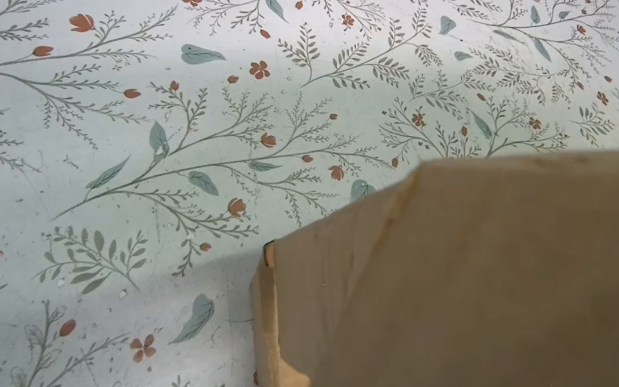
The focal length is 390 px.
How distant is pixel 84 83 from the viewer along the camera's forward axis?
0.275m

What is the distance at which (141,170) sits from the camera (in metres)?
0.264

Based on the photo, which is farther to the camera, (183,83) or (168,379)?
(183,83)

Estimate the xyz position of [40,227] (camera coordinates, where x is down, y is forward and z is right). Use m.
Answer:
(0.016, 0.241, -0.148)

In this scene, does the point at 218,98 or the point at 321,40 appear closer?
the point at 218,98

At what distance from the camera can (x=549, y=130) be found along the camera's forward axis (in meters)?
0.373

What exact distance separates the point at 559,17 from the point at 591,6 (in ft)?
0.271

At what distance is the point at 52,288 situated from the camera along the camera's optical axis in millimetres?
232

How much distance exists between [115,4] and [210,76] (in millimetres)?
88

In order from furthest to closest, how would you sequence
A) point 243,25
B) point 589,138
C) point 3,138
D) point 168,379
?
point 589,138 → point 243,25 → point 3,138 → point 168,379

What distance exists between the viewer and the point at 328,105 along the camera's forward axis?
317mm

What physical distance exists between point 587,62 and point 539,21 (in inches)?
2.99

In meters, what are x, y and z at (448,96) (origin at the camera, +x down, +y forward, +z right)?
(-0.088, 0.356, 0.134)

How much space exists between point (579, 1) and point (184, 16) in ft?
1.695

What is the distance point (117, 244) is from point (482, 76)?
1.141 ft

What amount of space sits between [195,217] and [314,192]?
0.081 metres

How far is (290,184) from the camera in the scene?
0.285 metres

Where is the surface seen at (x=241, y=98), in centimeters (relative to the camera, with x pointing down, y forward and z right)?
(-6.8, 30.0, -5.0)

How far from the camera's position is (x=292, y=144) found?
0.297 m

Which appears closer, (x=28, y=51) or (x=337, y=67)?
(x=28, y=51)

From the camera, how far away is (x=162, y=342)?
9.26 inches

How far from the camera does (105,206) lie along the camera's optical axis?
252 millimetres

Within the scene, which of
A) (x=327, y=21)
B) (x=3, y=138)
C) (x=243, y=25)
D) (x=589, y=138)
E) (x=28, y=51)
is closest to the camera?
(x=3, y=138)
